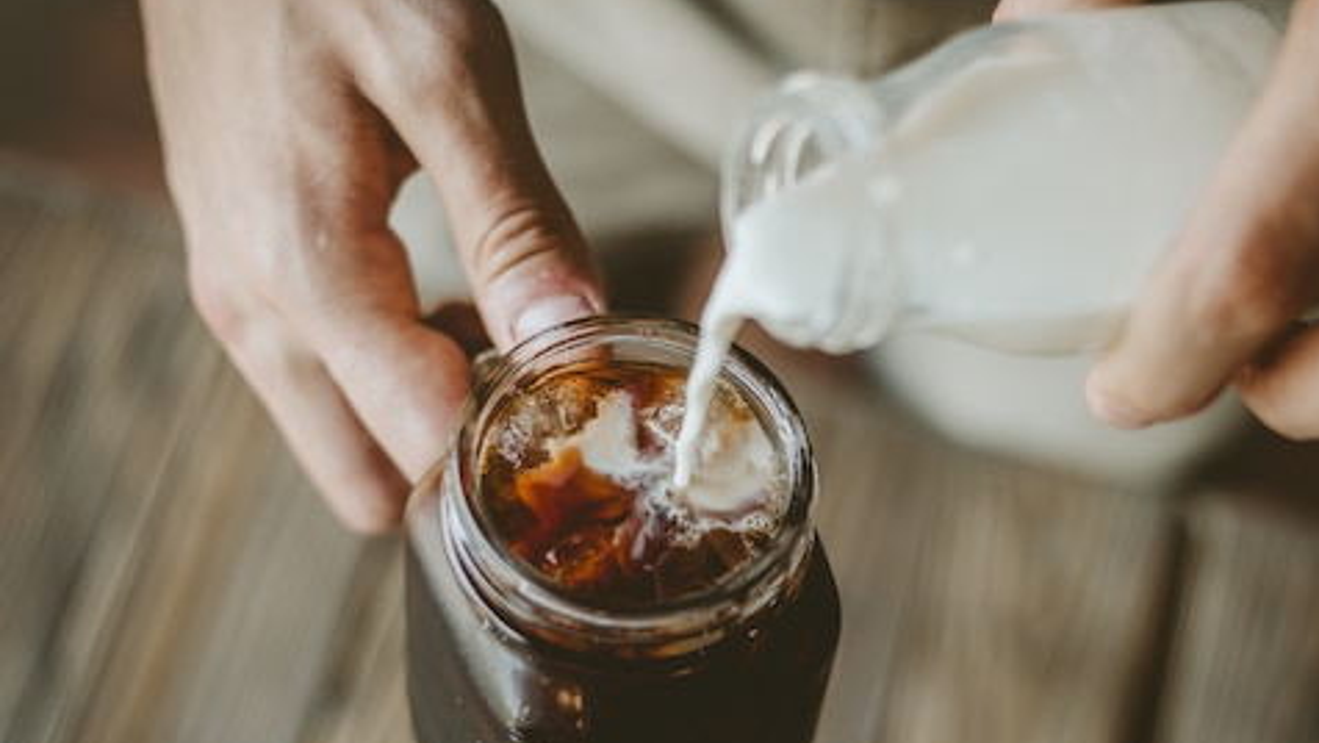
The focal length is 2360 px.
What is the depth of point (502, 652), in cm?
45.5
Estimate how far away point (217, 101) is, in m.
0.51
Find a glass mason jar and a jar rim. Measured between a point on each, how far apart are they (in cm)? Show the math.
Glass mason jar: at (616, 622), depth ~ 43.4 cm
Jar rim: at (647, 616), depth ~ 43.4 cm
Difference across the image ~ 0.6 cm
Depth difference = 43.4 - 43.4 = 0.0 cm
Distance = sqrt(difference across the image**2 + depth difference**2) = sqrt(0.6**2 + 0.0**2) = 0.6 cm
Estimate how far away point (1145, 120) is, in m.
0.44
